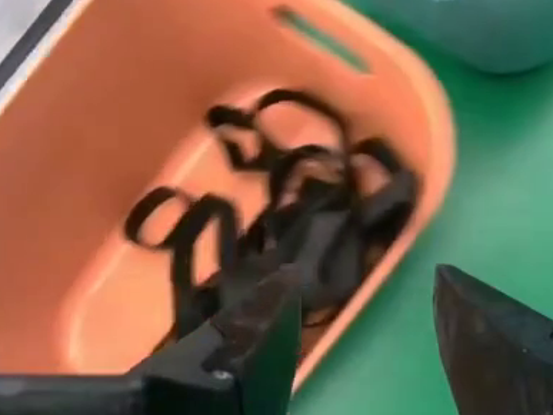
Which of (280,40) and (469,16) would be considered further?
(280,40)

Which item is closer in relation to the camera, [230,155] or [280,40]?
[280,40]

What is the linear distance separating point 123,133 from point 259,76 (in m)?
0.089

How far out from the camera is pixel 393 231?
237mm

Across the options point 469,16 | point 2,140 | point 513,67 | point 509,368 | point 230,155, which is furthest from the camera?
point 230,155

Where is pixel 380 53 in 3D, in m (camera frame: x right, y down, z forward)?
(0.041, -0.061, 0.179)

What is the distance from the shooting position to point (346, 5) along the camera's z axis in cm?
31.2

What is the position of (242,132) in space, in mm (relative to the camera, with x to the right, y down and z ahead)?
(-22, -50, 314)

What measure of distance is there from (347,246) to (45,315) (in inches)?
8.03

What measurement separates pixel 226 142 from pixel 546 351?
26.9cm

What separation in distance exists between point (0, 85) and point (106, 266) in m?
1.669

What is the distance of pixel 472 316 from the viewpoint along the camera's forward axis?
8.1 cm

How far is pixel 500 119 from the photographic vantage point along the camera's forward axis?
0.870 ft

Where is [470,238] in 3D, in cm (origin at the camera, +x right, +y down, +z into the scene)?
(11.4, 1.8, 26.1)

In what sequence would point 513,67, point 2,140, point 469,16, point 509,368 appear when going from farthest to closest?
point 513,67
point 2,140
point 469,16
point 509,368

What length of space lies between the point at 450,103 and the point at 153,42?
0.581 ft

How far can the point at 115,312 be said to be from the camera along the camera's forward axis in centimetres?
32.1

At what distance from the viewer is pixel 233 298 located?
0.251 metres

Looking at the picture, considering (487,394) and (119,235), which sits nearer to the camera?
(487,394)

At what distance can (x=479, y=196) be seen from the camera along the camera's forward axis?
0.262 meters

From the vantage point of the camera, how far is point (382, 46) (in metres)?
0.174

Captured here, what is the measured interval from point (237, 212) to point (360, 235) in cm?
9.7

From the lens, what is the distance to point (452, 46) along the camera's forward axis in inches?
10.45
